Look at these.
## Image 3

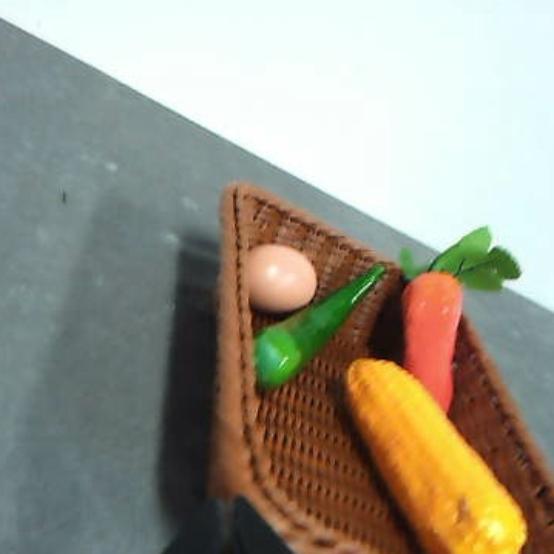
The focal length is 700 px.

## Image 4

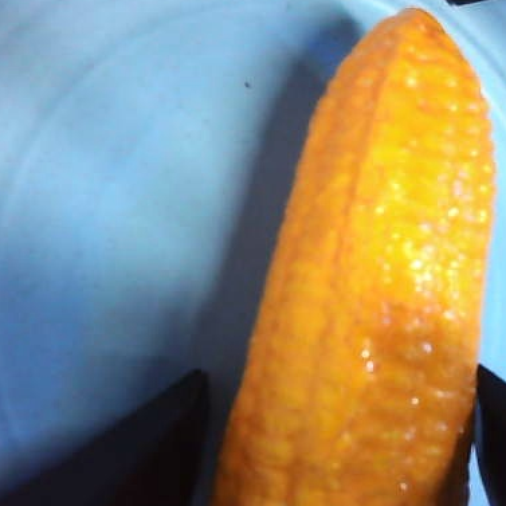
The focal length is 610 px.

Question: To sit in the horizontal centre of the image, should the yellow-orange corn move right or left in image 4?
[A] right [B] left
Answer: [B]

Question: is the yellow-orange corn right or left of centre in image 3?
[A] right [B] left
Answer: [A]

